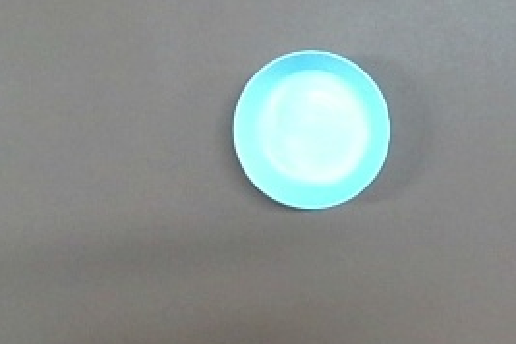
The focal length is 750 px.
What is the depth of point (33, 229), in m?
0.626
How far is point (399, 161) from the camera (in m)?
0.611
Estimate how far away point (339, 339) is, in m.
0.641
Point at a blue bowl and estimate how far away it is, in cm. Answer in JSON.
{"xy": [314, 128], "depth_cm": 59.7}
